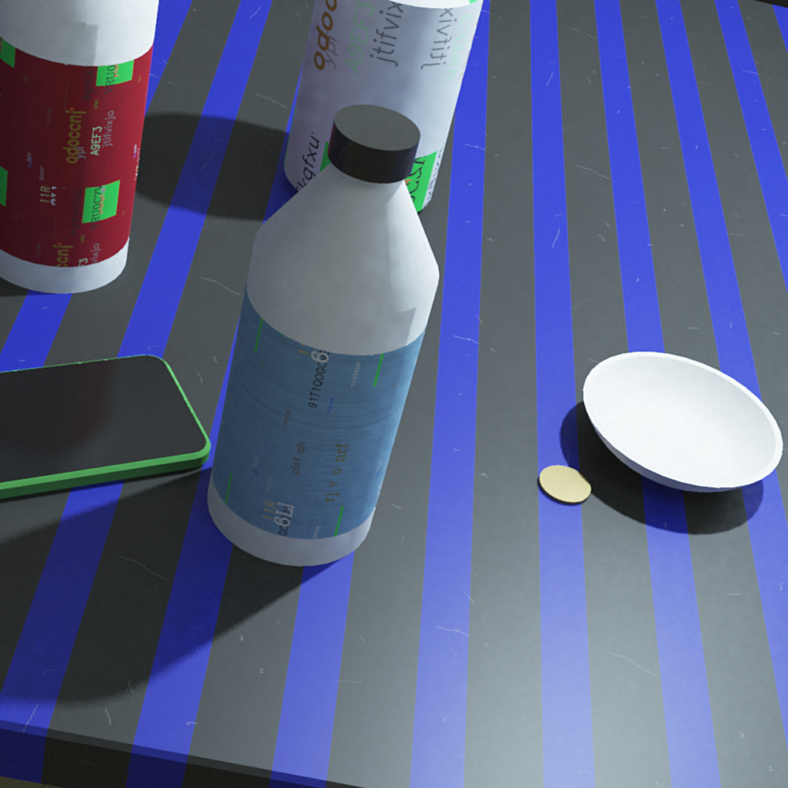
Find the distance between the bottle seen at [325, 350] and the camera. Use mm. -> 536
Along the viewing direction, how far away is the coin seen at [564, 485] (mm)? -> 673
Where along the depth axis is pixel [125, 221], counting from the camera (mm)? -> 708
